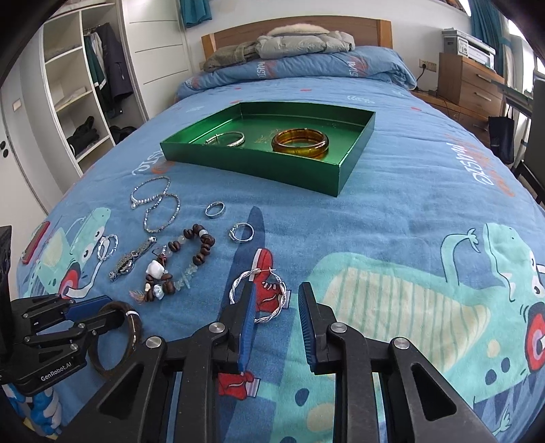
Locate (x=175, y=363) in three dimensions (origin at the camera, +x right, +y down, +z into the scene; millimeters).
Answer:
(-39, 50, 62)

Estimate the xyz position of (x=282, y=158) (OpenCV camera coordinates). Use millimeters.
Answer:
(4, -72, 194)

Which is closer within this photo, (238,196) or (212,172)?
(238,196)

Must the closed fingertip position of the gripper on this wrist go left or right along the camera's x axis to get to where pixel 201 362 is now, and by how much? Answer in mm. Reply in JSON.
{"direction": "left", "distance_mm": 26}

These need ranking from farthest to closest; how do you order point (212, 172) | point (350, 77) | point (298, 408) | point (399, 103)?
point (350, 77) > point (399, 103) > point (212, 172) > point (298, 408)

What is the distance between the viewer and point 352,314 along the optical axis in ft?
0.399

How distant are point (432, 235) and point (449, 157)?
20.4 centimetres

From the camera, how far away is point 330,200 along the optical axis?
0.188 metres

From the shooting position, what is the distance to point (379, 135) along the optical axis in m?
0.290

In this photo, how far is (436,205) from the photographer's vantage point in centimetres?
16.9

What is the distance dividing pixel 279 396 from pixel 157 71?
6.381ft

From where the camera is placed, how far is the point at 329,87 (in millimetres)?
651

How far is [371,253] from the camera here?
0.147 metres

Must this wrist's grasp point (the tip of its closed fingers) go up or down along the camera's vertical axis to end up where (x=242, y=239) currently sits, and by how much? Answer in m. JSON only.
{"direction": "up", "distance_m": 0.031}

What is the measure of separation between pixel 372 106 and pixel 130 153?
0.652 m

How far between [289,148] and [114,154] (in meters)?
0.631

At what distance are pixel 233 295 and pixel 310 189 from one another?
0.123 meters

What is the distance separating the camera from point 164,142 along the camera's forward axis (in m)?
0.288

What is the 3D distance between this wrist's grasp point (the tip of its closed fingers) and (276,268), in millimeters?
24

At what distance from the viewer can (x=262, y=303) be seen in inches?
5.34

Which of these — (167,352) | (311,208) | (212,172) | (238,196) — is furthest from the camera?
(212,172)

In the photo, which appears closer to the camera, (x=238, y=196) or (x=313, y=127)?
(x=238, y=196)

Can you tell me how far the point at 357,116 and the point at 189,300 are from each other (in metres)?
0.362

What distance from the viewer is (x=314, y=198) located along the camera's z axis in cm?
19.3

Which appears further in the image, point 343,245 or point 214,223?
point 214,223

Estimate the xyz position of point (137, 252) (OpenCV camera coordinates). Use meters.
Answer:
(-0.147, 0.021, 0.184)

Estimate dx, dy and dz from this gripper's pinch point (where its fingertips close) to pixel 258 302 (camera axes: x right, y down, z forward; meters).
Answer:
(-0.014, 0.011, 0.007)
